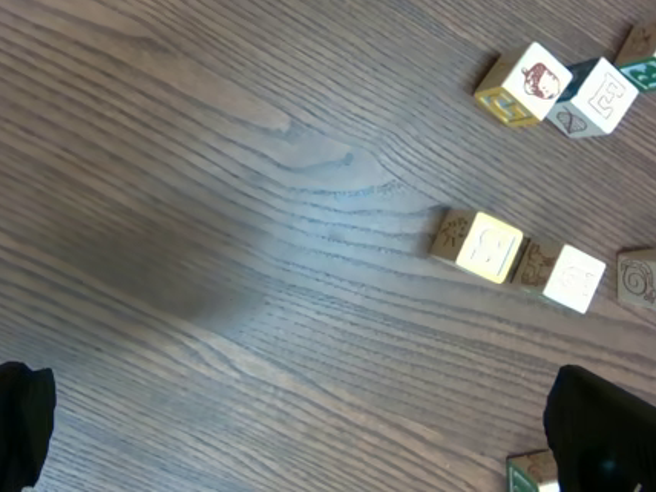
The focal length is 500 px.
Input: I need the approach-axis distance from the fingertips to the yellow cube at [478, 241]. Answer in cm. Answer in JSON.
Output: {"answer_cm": 15.8}
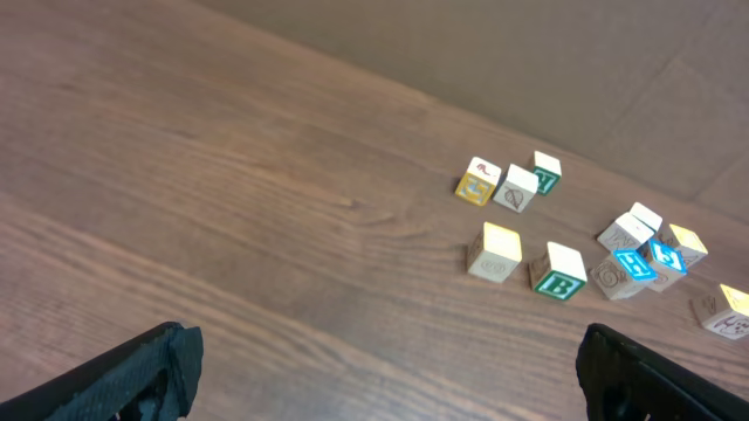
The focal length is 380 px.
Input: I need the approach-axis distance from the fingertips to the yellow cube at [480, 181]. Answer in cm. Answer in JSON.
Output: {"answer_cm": 26.1}
